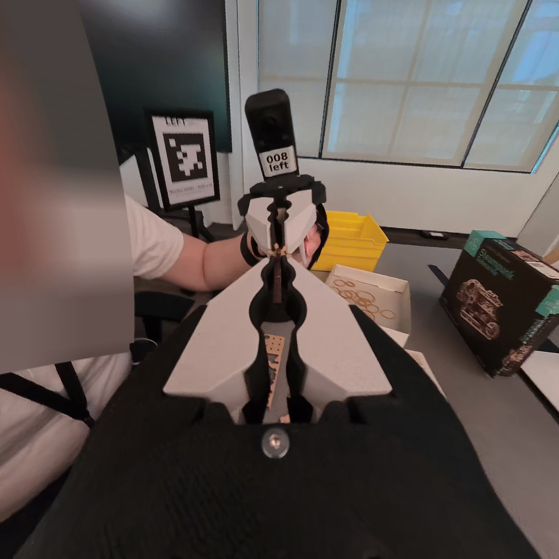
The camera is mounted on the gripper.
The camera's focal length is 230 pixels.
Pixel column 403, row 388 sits 0.065 m from the camera.
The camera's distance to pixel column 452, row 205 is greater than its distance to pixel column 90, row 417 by 2.392 m.
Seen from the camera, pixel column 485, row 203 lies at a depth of 2.675 m.
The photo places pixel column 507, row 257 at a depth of 0.355 m.
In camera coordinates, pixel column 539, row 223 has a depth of 2.598 m.
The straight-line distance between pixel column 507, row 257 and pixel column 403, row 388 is 0.431 m.
